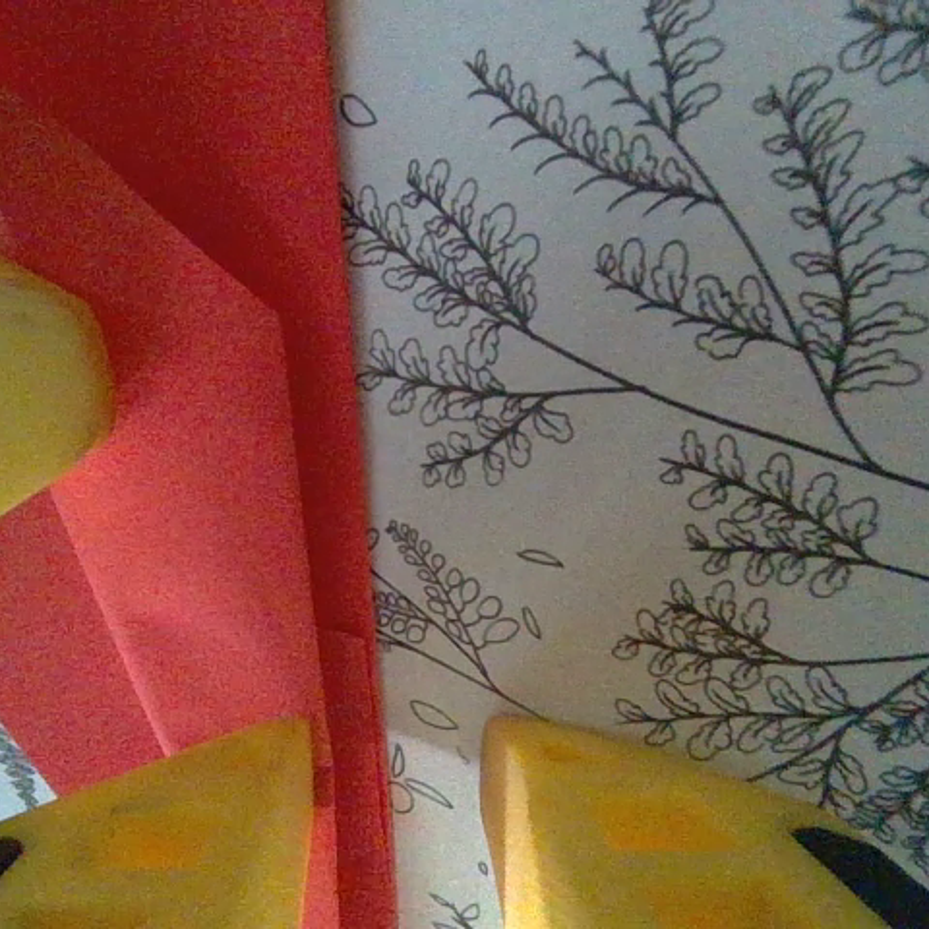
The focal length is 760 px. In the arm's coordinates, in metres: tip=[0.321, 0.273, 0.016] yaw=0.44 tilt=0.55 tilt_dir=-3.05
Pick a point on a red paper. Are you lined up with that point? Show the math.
Red paper: pixel (196, 517)
Where the gripper would land: (418, 733)
Offset right in the picture ≈ -0.025 m
Offset up in the picture ≈ 0.028 m
Picture right, in the arm's axes = (cos(yaw), sin(yaw)) = (cos(0.44), sin(0.44)) = (0.905, 0.426)
Picture up, in the arm's axes = (-sin(yaw), cos(yaw)) = (-0.426, 0.905)
Move = offset right × picture right + offset up × picture up = -0.025 × (0.905, 0.426) + 0.028 × (-0.426, 0.905) = (-0.035, 0.015) m
New position = tip + move = (0.321, 0.273) + (-0.035, 0.015) = (0.286, 0.288) m
Distance to move = √((-0.035)² + 0.015²) = 0.038 m
Lined up (within 0.02 m)? 0.038 ≥ 0.02, so no
